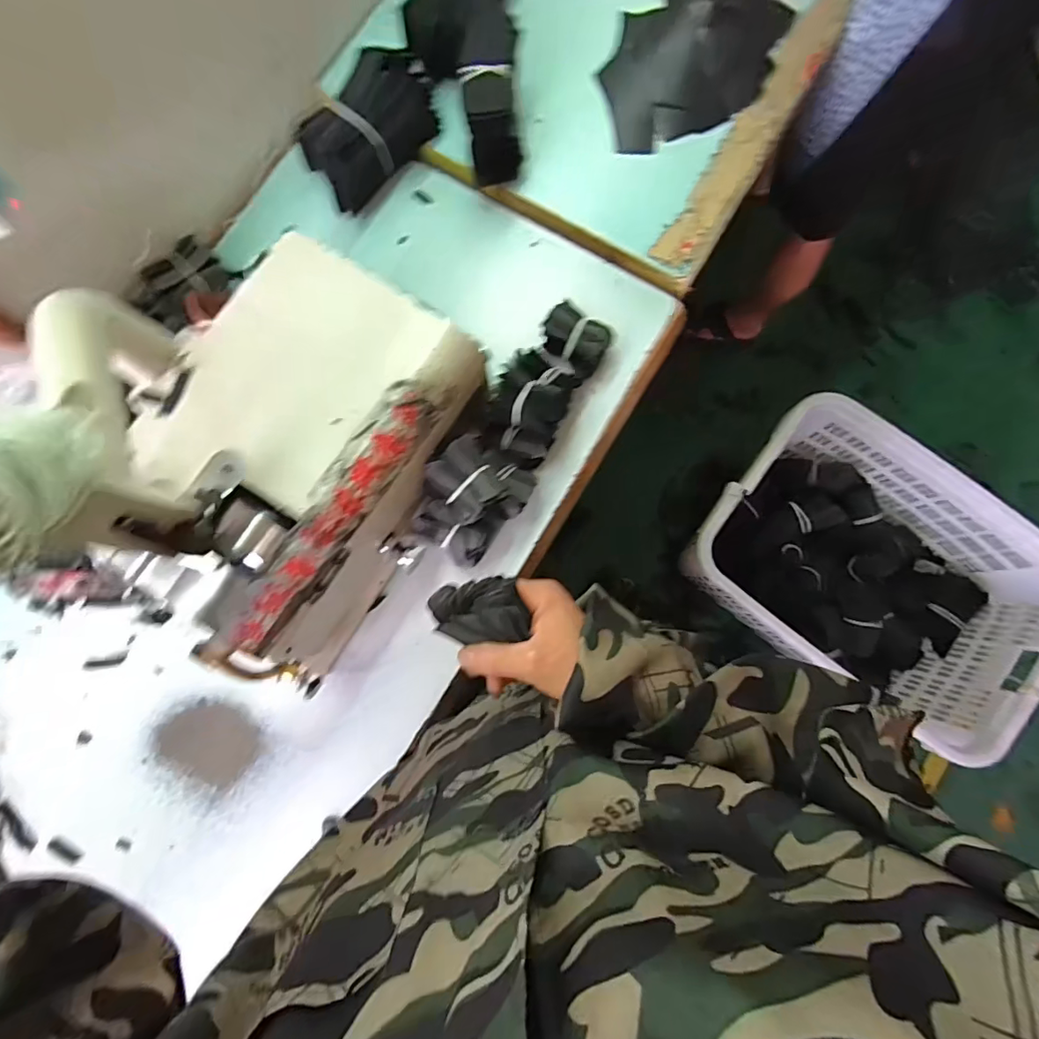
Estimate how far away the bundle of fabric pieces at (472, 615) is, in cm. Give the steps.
Endpoints: (430, 613), (528, 608)
True size ≈ 6.4 cm
Apparent size = √((528 - 430)² + (613 - 608)²) = 98 px
Focal length ≈ 520 px
Depth = focal length × true size / apparent size = 520 × 6.4 / 98 = 34.0 cm
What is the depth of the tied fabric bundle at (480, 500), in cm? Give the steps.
Endpoints: (500, 451), (435, 545)
True size ≈ 12.0 cm
Apparent size = √((500 - 435)² + (545 - 451)²) = 114 px
Depth = focal length × true size / apparent size = 520 × 12.0 / 114 = 54.7 cm
